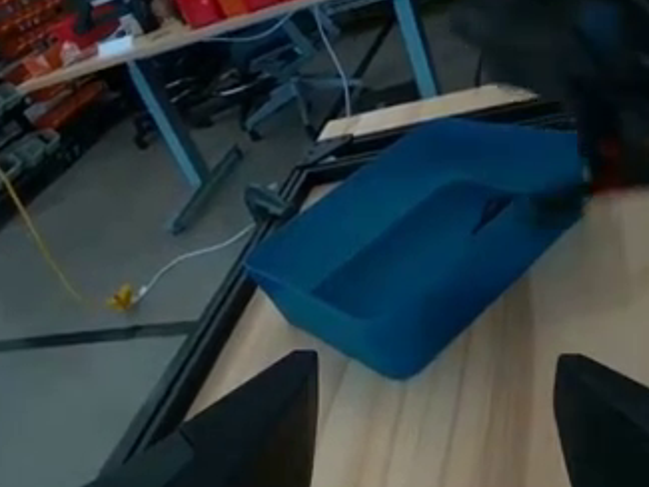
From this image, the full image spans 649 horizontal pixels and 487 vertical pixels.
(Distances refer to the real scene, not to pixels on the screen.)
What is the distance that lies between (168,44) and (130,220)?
129.3 centimetres

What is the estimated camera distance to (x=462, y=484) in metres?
0.37

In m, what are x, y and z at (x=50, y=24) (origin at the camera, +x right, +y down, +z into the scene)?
(-2.008, -1.616, 5.086)

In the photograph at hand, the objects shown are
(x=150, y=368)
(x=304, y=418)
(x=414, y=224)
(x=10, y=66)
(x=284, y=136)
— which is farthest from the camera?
(x=10, y=66)

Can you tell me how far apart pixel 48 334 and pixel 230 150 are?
1.36 metres

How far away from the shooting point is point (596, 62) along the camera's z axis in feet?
0.80

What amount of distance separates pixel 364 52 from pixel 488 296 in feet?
12.95

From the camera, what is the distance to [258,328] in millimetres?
594

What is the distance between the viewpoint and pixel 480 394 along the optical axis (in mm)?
426

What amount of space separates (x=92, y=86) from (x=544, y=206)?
5338mm

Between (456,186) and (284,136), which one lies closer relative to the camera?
(456,186)

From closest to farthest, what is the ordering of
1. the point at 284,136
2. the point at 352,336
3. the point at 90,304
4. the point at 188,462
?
the point at 188,462
the point at 352,336
the point at 90,304
the point at 284,136

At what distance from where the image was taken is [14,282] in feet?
11.46

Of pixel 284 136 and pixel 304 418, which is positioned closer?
pixel 304 418

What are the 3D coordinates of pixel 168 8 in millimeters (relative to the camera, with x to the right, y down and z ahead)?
(-620, -948, 2739)

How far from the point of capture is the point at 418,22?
2625mm

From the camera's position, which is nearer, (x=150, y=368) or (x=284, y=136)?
(x=150, y=368)

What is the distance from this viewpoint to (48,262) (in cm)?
352.8

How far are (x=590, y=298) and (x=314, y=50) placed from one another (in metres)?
3.45

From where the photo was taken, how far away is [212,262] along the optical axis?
283.3cm

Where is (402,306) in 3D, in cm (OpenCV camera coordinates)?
(5.4, 4.3, 43.4)

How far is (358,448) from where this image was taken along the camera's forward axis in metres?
0.43

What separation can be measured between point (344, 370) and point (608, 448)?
1.393ft
